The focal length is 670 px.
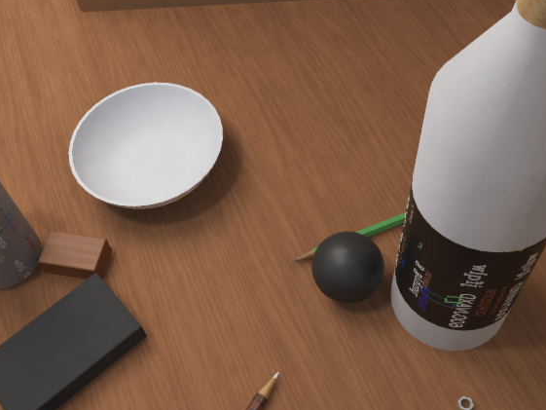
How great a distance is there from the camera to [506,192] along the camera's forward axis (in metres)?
0.34

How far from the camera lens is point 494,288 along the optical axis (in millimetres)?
435

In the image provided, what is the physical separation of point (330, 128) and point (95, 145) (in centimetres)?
22.5

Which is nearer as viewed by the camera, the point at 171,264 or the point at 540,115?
the point at 540,115

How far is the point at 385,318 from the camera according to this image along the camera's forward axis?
0.54 metres

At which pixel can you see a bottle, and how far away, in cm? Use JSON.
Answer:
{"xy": [500, 162], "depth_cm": 33.0}

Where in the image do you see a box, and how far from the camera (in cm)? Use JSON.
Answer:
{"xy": [59, 353], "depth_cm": 51.7}

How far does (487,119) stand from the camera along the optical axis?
0.33 m

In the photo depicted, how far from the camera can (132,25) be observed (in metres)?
0.75

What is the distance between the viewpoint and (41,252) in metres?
0.59

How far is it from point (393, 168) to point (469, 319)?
18.5 centimetres

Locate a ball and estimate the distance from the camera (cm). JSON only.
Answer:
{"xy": [347, 267], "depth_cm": 50.8}

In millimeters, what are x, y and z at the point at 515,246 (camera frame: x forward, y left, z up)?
(390, -136, -24)

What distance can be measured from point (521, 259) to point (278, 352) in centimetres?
20.5

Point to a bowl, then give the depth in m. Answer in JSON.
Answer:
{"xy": [146, 145], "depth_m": 0.648}

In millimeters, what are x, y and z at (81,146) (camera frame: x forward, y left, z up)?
(616, 179, 55)

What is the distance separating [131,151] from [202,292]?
0.556 feet

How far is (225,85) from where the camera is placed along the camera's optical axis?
690 millimetres

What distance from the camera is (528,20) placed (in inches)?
11.64
